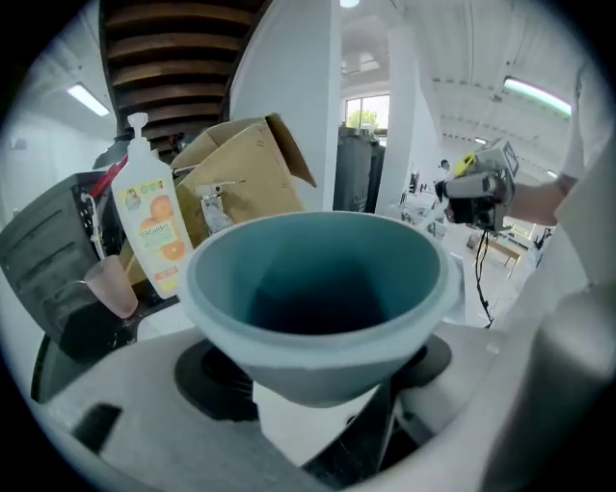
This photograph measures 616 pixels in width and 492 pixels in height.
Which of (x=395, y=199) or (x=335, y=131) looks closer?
(x=335, y=131)

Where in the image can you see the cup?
[319,288]

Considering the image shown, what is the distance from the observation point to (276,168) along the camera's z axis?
0.332 meters

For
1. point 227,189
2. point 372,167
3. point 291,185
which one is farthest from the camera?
point 372,167

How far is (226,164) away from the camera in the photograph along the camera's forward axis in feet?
0.847

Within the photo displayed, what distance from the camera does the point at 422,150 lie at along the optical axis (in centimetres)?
333.1

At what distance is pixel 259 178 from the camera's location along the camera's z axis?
0.323 meters

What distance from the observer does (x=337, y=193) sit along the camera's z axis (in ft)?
3.513

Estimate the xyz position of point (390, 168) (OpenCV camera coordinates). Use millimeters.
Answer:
(789, -741, 1179)

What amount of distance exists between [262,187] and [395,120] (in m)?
1.471

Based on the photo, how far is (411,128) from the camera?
88.6 centimetres

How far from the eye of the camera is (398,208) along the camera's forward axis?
0.953m

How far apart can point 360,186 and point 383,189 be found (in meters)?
0.358

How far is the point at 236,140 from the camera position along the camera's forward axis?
0.788ft

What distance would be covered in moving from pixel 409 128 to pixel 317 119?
0.924 metres

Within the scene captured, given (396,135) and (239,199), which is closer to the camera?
(239,199)

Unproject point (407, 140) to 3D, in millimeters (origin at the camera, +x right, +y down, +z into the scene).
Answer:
(872, -942, 958)

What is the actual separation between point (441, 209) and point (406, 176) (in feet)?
4.309
